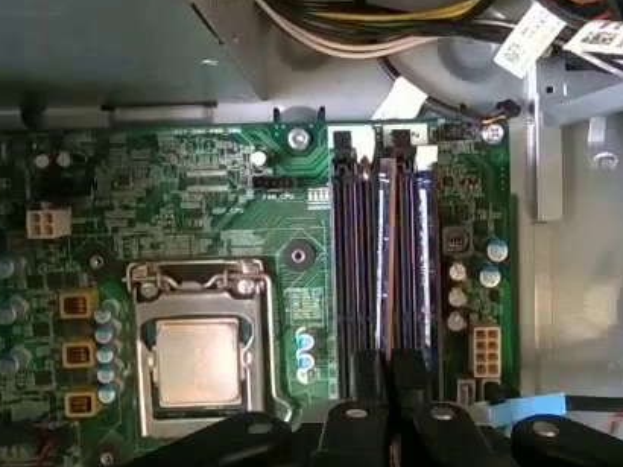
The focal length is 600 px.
Q1. Please identify which of pixel (35, 336) and pixel (350, 460) is nearest the camera. Tell me briefly.
A1. Pixel (350, 460), I think.

Q2. Where along the depth axis is pixel (365, 70), counting from the camera? Tell me briefly.
A2. 0.229 m, roughly.

Q3. Let me know the depth of pixel (526, 116). Tell me briefly.
A3. The camera is 0.228 m from pixel (526, 116).

Q4. In this image, is pixel (400, 72) over 0.1 m away from the camera?
A4. yes

Q5. Give me the direct distance from pixel (344, 250) to pixel (526, 116). Tell me briefly.
A5. They're about 0.088 m apart.

Q6. distance camera pixel (61, 5)
Tell me briefly.
A6. It's 0.103 m away.

